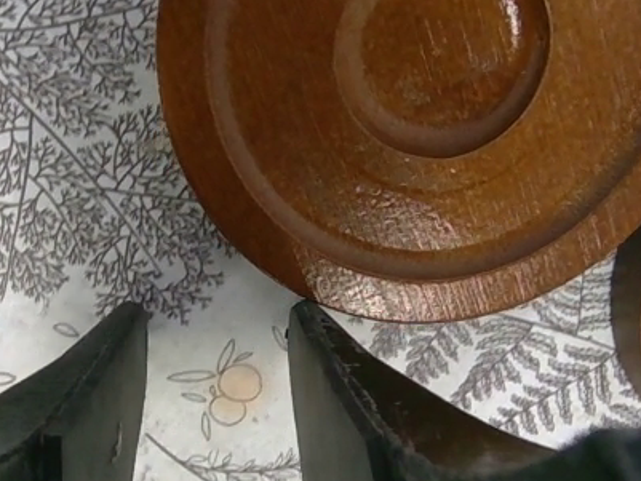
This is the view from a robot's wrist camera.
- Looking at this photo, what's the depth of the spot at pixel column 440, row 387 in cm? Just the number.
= 16.9
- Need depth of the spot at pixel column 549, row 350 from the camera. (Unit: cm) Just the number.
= 17.1
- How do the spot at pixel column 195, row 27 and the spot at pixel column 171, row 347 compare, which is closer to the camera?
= spot at pixel column 195, row 27
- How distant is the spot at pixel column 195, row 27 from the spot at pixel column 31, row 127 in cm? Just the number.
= 3.9
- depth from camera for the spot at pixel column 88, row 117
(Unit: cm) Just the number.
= 13.1
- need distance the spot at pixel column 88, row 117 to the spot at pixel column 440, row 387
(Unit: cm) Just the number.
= 10.1
